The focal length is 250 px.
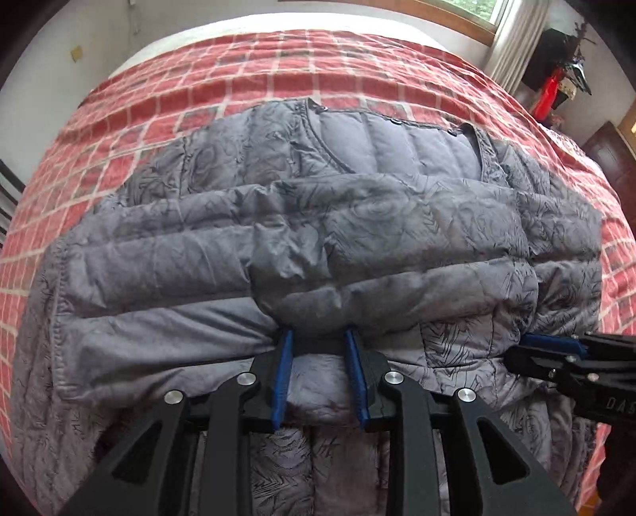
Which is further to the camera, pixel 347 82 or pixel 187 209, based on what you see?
pixel 347 82

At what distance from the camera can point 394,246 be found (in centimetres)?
10.6

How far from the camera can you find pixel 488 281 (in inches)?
4.02

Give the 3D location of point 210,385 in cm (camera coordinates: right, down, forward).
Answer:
(-4.6, 4.9, 8.9)

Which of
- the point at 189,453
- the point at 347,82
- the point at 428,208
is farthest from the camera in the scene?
the point at 347,82

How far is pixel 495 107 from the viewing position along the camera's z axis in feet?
0.806

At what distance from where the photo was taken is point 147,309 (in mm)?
97

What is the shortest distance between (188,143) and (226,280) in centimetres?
12.9

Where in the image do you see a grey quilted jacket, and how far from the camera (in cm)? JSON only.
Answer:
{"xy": [358, 222], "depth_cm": 11.1}

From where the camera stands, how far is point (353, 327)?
10.6cm

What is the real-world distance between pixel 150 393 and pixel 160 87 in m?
0.383

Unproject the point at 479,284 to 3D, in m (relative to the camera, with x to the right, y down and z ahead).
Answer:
(0.081, 0.007, 0.102)

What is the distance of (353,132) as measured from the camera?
168 mm

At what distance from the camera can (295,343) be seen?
0.109 meters

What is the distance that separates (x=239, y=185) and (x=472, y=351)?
0.164 meters

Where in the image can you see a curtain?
(513, 44)

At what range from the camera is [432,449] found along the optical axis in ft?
0.142

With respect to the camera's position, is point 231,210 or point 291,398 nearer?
point 291,398

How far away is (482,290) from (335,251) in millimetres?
77

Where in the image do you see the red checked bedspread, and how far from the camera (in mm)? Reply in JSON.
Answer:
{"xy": [278, 79], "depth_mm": 201}
